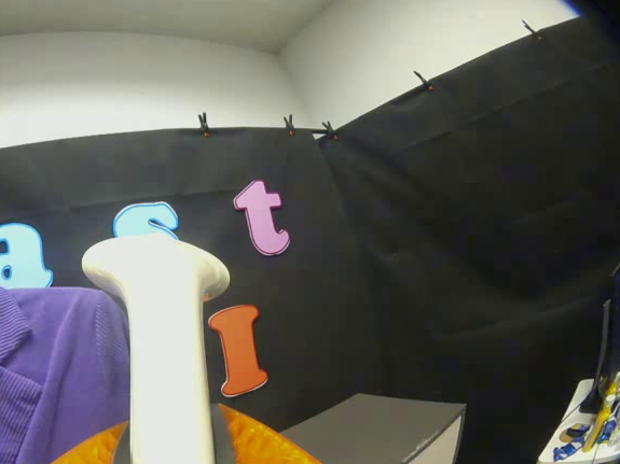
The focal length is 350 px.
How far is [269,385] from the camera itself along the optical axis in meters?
0.996

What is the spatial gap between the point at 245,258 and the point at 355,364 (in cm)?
60.5

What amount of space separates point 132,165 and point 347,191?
85.3cm

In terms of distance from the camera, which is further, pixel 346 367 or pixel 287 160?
pixel 287 160

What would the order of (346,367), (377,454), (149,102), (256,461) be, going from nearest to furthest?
1. (256,461)
2. (377,454)
3. (346,367)
4. (149,102)

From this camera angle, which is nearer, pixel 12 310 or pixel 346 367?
pixel 12 310

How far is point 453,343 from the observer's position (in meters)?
1.212

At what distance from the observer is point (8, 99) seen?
107.4 cm

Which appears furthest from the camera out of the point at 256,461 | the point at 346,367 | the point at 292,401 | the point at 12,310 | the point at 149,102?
the point at 149,102

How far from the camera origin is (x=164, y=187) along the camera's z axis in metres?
1.013

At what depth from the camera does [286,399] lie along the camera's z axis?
1.016 metres

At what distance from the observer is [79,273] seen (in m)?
0.772

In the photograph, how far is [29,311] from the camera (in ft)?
0.752

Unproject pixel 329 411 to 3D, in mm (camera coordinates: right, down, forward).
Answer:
(84, 491, 772)

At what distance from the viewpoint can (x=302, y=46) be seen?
2140 mm

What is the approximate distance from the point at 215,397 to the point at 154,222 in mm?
622

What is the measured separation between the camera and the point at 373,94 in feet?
6.088

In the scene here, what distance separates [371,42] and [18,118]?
6.314 ft

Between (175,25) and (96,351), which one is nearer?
(96,351)

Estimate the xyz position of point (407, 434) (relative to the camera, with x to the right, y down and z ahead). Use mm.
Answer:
(234, 423, 573)

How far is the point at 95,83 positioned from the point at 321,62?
1374 mm

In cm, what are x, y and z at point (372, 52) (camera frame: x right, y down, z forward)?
(48.0, -118.6, 181.3)

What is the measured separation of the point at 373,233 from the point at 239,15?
1.781 metres
